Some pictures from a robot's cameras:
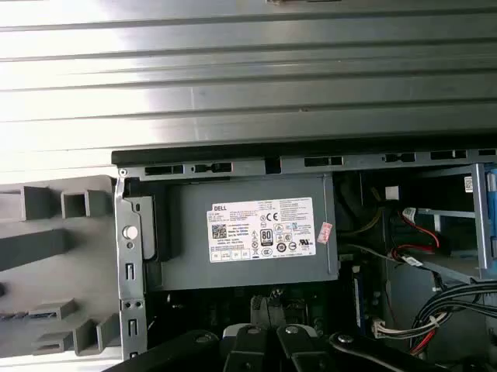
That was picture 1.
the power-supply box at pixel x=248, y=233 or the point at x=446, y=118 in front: The power-supply box at pixel x=248, y=233
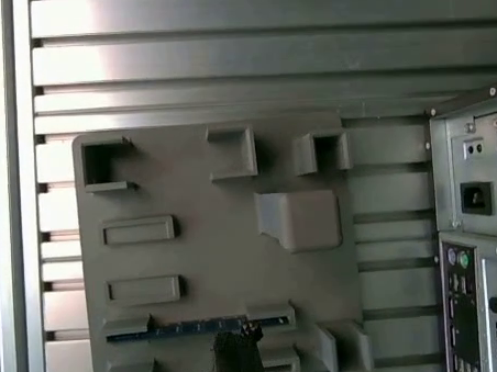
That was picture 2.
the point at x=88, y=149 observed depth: 12in
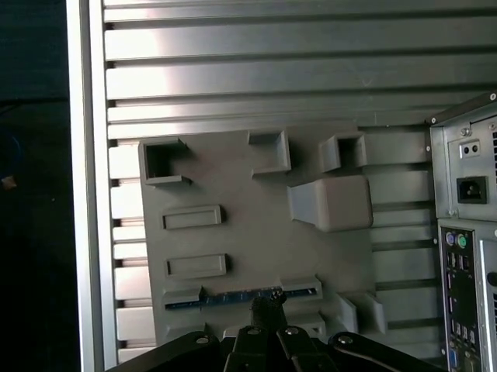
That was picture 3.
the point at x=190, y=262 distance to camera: 11in
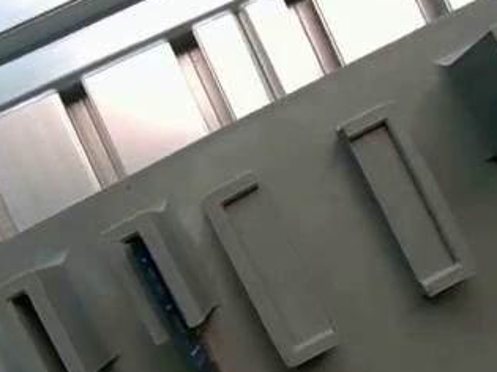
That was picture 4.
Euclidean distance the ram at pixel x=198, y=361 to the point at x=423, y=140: 4in
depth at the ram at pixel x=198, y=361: 7in
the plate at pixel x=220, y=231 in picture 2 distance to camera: 14in
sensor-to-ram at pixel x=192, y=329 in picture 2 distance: 13in
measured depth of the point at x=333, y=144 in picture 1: 9in
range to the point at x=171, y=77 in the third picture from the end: 14in
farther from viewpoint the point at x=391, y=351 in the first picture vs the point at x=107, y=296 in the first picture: The point at x=107, y=296 in the first picture
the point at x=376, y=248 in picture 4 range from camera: 8in
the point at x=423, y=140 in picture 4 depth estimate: 8in
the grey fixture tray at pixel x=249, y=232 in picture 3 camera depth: 12in
